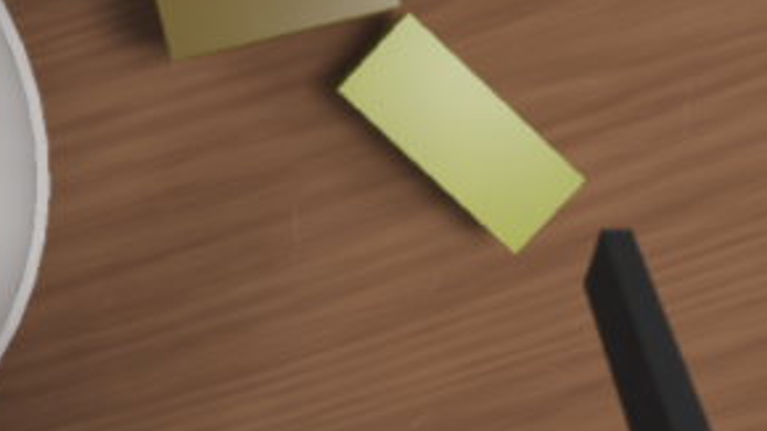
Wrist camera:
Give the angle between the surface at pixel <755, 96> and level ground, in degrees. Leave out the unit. 0
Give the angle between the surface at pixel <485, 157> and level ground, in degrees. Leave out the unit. 0
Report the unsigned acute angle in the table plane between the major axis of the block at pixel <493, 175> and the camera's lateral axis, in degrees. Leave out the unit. 43
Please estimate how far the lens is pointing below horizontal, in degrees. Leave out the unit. 77
